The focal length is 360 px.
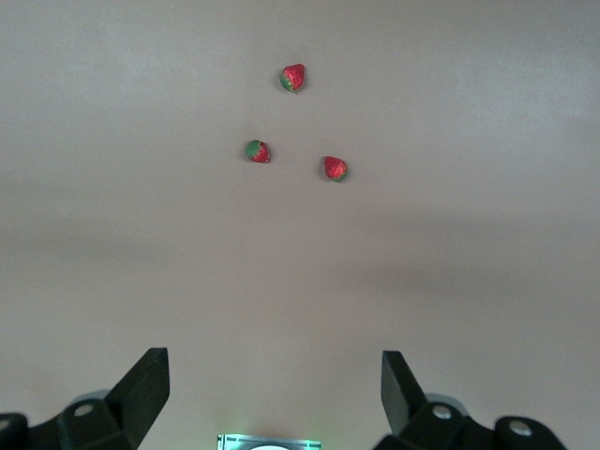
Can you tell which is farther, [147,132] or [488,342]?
[488,342]

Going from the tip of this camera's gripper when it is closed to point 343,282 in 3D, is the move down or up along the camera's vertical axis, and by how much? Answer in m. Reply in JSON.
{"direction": "down", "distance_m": 0.032}

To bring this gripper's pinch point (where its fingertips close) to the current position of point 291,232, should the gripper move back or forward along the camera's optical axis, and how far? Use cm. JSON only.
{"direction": "forward", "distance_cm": 40.5}

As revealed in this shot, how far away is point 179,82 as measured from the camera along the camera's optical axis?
0.51 metres

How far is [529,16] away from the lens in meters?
0.49

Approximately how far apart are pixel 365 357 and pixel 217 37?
55.3 centimetres

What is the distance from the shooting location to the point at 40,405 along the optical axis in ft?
2.14

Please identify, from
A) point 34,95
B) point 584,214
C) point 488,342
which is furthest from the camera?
point 488,342

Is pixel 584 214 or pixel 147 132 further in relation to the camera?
pixel 584 214

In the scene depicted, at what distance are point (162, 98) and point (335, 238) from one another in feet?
1.07

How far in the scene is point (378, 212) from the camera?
0.56 metres

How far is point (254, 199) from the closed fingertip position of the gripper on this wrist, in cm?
40.9

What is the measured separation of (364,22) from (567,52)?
0.939ft

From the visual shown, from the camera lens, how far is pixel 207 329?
61.3cm

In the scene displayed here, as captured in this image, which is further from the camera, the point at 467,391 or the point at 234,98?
the point at 467,391

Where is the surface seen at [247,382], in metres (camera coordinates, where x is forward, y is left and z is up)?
(0.643, 0.097, -0.279)

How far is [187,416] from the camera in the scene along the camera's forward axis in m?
0.66

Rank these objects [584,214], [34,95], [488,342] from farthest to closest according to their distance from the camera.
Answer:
[488,342] → [584,214] → [34,95]

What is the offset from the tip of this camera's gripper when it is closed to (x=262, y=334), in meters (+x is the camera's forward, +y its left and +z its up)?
(0.453, 0.056, -0.123)

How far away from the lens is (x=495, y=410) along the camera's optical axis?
2.184 ft

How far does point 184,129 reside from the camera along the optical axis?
20.69 inches

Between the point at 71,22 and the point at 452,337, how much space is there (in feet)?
2.46

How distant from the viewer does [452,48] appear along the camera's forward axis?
1.633 ft

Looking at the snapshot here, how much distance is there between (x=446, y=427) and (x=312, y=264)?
0.49m

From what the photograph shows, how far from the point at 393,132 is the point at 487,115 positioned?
0.14 metres

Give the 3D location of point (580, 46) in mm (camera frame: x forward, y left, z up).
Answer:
(497, -384, 249)

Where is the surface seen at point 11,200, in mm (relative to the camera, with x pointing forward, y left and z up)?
(549, 444, 40)
